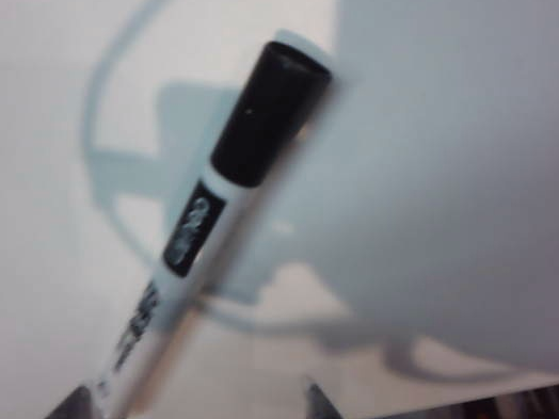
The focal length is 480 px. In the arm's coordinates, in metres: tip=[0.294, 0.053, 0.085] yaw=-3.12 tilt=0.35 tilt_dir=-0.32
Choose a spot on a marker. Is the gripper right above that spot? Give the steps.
Marker: at (288, 81)
Where the gripper would land: (270, 261)
Offset right in the picture: about 0.006 m
Offset up in the picture: about 0.054 m
Picture right, in the arm's axes = (cos(yaw), sin(yaw)) = (cos(-3.12), sin(-3.12)) = (-1.000, -0.022)
Picture up, in the arm's axes = (-sin(yaw), cos(yaw)) = (0.022, -1.000)
Move = offset right * picture right + offset up * picture up = 0.006 * (-1.000, -0.022) + 0.054 * (0.022, -1.000) = (-0.005, -0.054) m
New position = tip + move = (0.294, 0.053) + (-0.005, -0.054) = (0.289, -0.001) m
Distance to move = sqrt((-0.005)^2 + (-0.054)^2) = 0.054 m
Lined up (within 0.02 m)? 0.054 >= 0.02, so no
